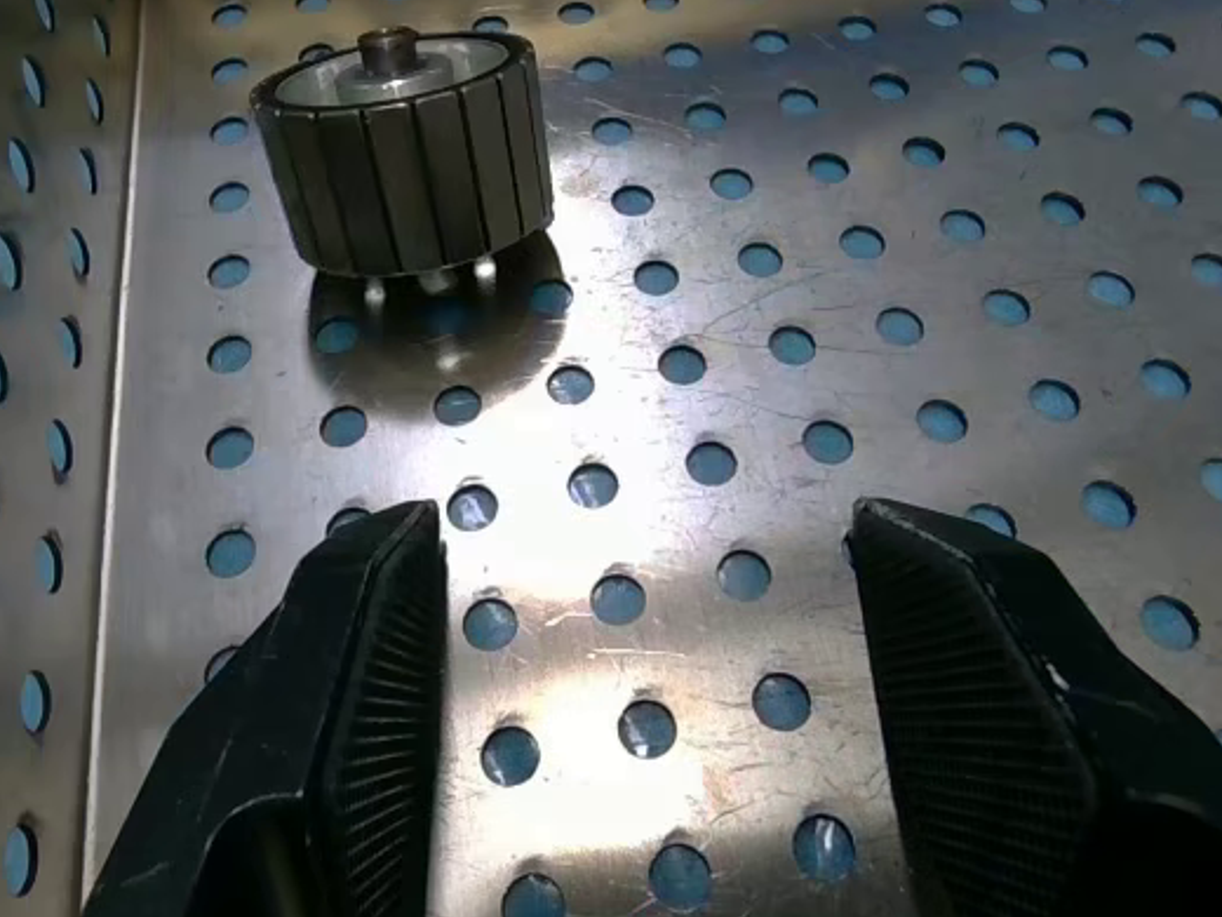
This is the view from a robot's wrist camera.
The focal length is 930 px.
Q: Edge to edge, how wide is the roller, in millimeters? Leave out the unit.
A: 37
